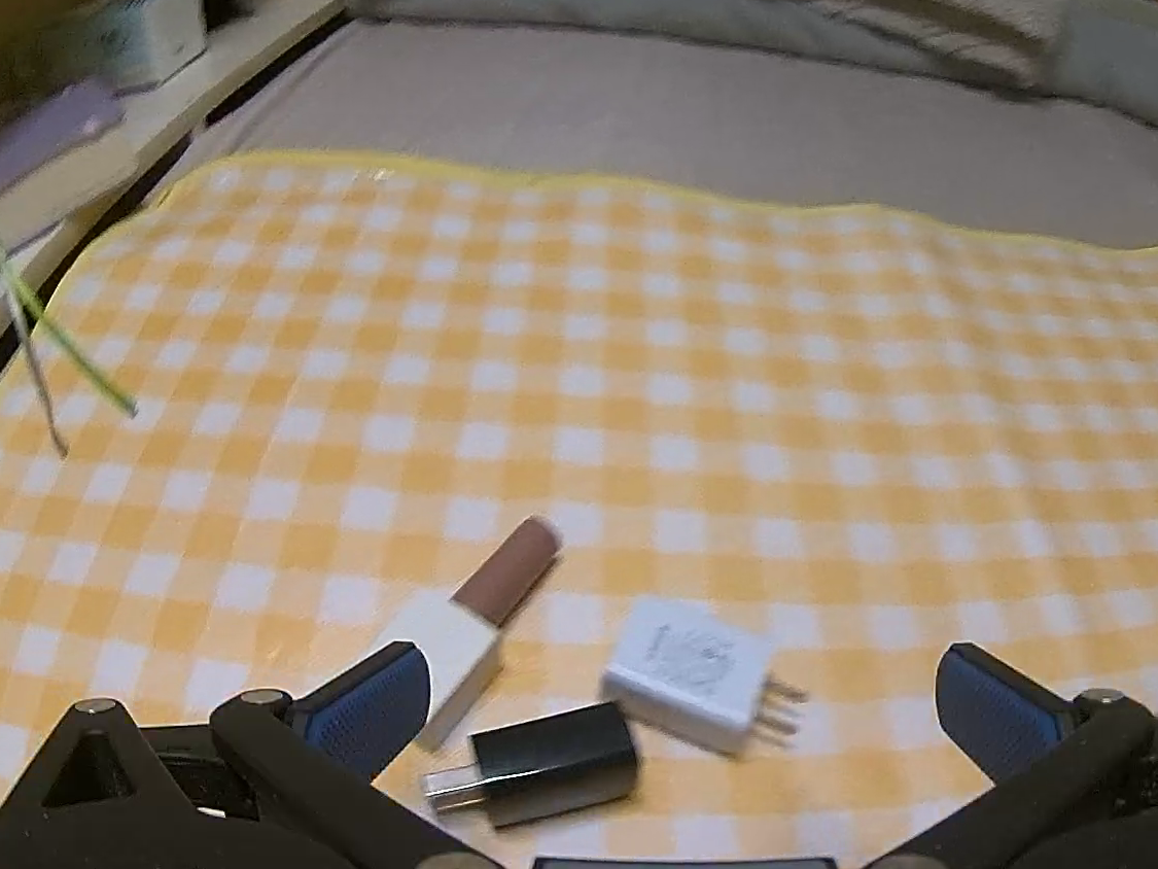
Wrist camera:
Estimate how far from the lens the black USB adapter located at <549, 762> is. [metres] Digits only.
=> 0.192
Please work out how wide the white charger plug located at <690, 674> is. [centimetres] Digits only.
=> 3.8
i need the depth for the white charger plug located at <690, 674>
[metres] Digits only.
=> 0.225
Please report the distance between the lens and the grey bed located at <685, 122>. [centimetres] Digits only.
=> 54.6
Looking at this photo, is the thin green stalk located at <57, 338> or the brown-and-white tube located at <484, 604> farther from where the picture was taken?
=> thin green stalk
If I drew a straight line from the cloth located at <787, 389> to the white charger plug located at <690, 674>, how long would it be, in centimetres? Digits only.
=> 16.9
